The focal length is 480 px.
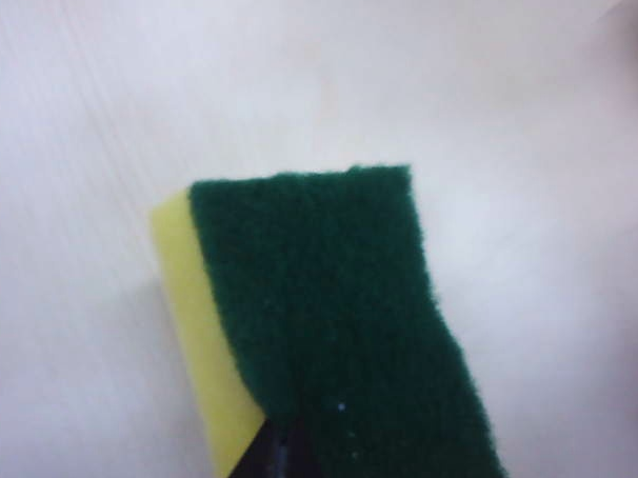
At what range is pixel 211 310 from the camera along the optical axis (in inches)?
6.55

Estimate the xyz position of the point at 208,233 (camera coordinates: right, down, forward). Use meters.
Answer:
(-0.039, -0.002, 0.169)

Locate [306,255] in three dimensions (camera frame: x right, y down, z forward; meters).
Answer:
(-0.004, 0.006, 0.166)

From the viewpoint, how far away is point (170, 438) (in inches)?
6.29

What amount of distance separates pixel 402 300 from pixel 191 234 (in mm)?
79

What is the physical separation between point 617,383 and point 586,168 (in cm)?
8.4

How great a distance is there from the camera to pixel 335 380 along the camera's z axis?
156 millimetres

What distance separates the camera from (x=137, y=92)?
7.39 inches

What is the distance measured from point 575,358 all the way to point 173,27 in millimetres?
202

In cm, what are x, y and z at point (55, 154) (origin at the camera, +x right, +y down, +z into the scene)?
(-9.7, -3.1, 17.9)

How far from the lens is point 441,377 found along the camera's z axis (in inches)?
6.39

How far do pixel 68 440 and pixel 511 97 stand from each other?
0.209 m

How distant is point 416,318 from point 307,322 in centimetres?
3.8

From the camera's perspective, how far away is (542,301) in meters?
0.180

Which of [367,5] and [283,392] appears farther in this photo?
[367,5]

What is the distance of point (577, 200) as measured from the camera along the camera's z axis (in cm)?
19.1

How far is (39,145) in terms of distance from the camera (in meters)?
0.180

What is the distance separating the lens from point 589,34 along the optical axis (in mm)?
212

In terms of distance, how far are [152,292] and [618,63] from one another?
21.7cm

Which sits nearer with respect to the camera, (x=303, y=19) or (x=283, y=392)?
(x=283, y=392)
